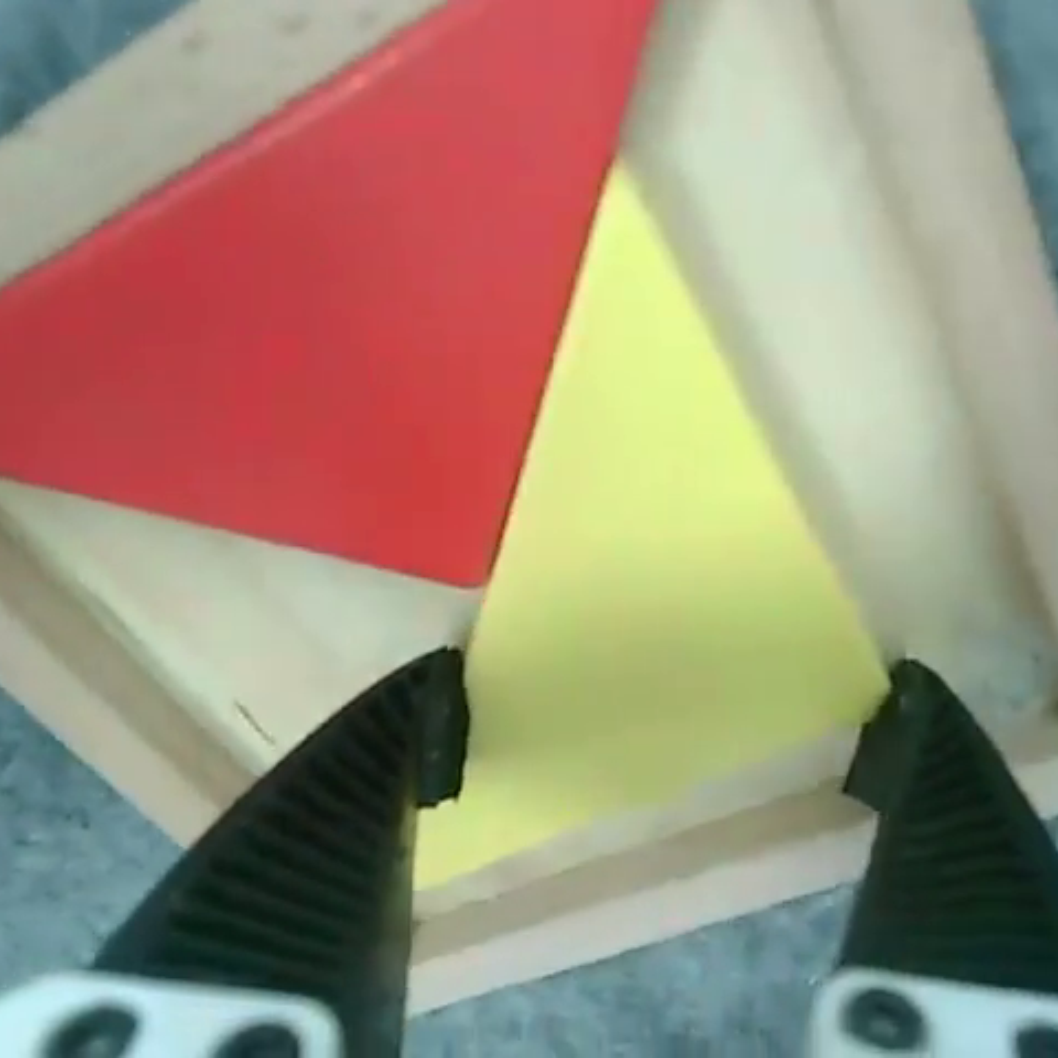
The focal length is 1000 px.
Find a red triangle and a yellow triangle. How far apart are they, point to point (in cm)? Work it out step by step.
Red triangle: at (303, 331), depth ≈ 11.0 cm
Yellow triangle: at (644, 576), depth ≈ 12.7 cm
Offset in the image plane ≈ 4.8 cm
Depth offset = 12.7 − 11.0 = 1.7 cm
Total distance = √(offset in the image plane² + depth offset²) = √(4.8² + 1.7²) = 5.1 cm
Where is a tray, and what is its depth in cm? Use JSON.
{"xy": [1032, 441], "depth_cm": 11.5}
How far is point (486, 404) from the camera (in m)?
0.11
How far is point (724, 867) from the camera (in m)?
0.15
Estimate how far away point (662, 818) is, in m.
0.15
